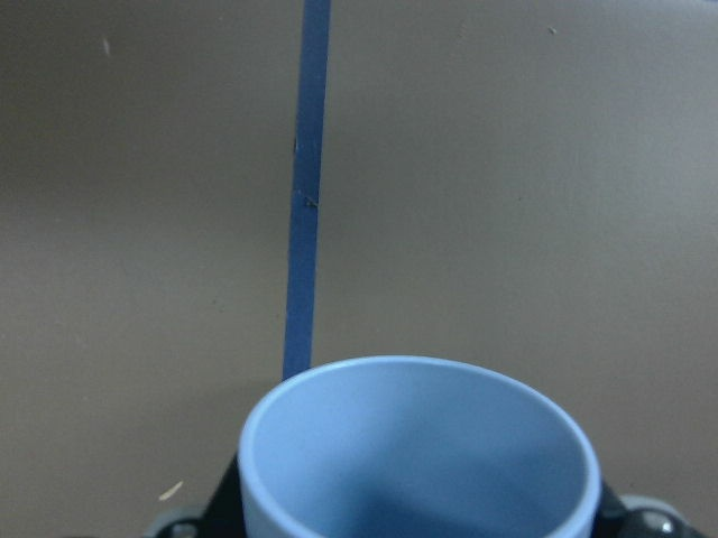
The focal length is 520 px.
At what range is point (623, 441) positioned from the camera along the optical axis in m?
0.201

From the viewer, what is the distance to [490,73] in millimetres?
195

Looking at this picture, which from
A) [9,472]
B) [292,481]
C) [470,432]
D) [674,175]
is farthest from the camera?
[674,175]

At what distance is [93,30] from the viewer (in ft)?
0.607

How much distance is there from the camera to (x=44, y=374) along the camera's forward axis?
0.182m

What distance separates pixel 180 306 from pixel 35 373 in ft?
0.180

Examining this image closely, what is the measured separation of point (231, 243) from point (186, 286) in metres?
0.022

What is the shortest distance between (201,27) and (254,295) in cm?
10.0

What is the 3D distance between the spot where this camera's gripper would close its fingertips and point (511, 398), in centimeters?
5.2

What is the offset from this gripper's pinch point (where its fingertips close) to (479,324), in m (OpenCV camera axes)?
(0.032, -0.038, 0.037)

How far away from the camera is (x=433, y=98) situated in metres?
0.194

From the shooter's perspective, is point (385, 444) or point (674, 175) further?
point (674, 175)

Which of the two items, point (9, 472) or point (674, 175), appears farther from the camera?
point (674, 175)

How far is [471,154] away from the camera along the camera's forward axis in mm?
196

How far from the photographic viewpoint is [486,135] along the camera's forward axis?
0.196 meters

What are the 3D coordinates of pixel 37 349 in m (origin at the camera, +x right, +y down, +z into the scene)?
(-0.116, 0.029, 0.182)

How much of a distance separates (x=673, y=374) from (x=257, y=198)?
0.175m

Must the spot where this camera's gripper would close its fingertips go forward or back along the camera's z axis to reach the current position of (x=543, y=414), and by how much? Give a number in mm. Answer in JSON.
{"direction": "forward", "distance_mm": 32}

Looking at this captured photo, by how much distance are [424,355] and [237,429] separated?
74 millimetres

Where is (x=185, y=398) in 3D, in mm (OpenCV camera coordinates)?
(-65, 48, 186)

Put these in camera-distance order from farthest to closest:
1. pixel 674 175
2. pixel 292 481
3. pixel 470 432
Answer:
pixel 674 175 → pixel 470 432 → pixel 292 481

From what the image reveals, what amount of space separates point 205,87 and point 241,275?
6.9 cm

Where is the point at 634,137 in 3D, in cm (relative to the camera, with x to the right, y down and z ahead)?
(10.3, -4.9, 19.9)

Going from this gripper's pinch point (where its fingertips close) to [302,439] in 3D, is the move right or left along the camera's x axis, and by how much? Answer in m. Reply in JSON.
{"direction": "left", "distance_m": 0.027}

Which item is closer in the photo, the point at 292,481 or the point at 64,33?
the point at 292,481

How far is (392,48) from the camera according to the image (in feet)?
0.635

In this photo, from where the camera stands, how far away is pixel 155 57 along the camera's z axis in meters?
0.187
